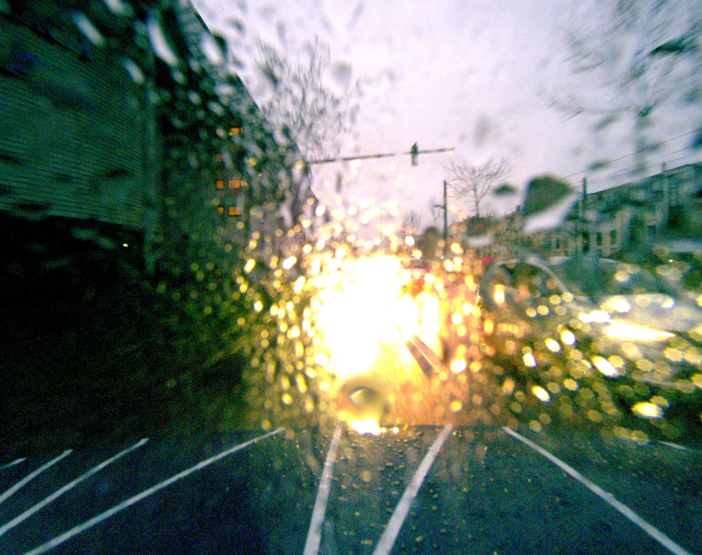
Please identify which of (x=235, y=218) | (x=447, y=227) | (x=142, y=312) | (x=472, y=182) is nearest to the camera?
(x=142, y=312)

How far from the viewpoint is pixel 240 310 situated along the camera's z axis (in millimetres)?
9515

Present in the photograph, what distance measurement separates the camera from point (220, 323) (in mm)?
7597

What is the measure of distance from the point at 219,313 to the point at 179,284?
13754 millimetres

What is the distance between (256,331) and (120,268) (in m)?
12.4

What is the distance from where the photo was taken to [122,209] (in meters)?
19.1

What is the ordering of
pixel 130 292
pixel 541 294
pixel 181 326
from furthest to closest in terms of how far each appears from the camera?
pixel 130 292, pixel 181 326, pixel 541 294

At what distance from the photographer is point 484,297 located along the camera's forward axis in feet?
21.3

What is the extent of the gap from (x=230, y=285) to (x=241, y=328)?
13.7 metres

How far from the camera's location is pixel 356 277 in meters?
20.2

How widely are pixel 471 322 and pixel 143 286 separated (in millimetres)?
17657

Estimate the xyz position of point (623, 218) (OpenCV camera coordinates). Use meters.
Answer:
(41.36, -9.05, 50.32)

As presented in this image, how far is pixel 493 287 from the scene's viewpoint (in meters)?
6.34

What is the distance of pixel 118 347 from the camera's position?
555 centimetres

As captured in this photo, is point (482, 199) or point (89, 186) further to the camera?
point (482, 199)

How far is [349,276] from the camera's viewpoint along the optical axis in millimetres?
20033

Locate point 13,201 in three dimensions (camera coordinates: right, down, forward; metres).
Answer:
(-14.93, -3.35, 13.73)

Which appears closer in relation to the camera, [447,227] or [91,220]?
[91,220]

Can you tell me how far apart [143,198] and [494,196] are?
79.4ft

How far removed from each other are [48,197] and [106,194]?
3.03 meters

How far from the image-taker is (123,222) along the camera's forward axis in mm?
19091

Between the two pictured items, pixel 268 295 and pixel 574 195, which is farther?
pixel 574 195

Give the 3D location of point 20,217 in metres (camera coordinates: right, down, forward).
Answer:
(-15.95, -2.88, 15.04)
